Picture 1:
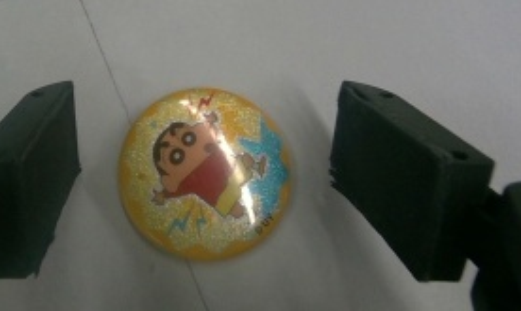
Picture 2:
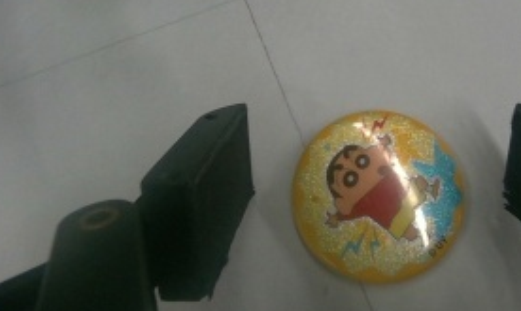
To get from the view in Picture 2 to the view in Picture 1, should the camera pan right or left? Right.
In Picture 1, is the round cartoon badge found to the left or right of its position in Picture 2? Left.
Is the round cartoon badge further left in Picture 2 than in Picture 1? No.
